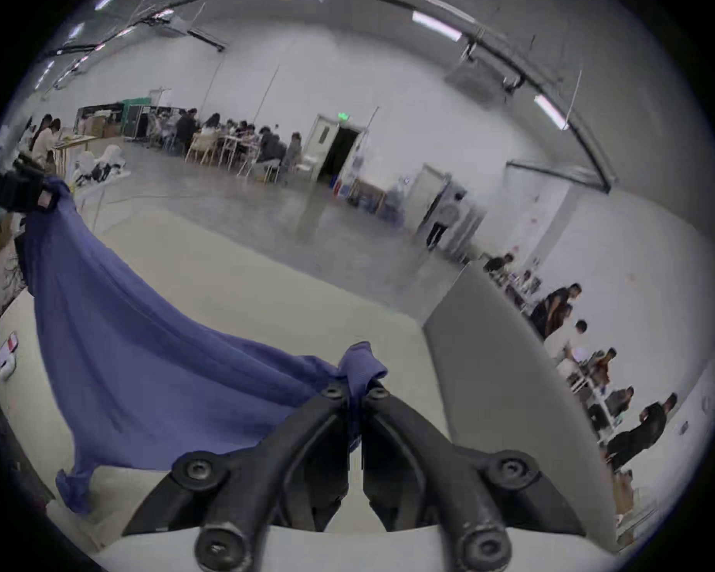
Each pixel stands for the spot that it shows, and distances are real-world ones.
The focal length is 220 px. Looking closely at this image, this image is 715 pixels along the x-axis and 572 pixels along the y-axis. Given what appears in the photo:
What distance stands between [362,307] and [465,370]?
2.070ft

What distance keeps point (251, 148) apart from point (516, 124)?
7.690 metres

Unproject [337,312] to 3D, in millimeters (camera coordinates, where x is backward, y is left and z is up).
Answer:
(-1075, 100, -129)

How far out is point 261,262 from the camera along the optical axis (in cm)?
110.1

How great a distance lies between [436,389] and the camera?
92.3 centimetres

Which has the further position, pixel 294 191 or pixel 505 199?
pixel 505 199

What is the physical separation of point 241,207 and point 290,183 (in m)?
2.828

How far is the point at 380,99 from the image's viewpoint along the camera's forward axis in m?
4.730

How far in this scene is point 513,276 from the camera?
4261mm

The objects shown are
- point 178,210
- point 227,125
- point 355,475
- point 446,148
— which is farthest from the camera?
point 446,148

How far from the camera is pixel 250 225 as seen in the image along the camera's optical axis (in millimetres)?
2387

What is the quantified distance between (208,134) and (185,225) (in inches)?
162.92

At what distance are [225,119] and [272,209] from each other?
17.793 feet

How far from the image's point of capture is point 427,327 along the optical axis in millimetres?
1257

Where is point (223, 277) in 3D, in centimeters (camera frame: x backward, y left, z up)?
(-87.6, 60.8, 3.9)

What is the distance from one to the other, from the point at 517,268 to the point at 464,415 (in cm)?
710.8

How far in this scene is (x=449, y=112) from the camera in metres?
4.740

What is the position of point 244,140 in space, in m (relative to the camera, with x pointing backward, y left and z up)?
(-3.501, 2.338, 3.023)

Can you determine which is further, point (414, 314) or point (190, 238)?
point (414, 314)

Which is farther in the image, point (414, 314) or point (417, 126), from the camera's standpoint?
point (417, 126)

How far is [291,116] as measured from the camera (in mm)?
5042

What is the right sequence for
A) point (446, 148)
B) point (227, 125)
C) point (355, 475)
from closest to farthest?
point (355, 475), point (227, 125), point (446, 148)

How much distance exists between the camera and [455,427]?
2.355ft
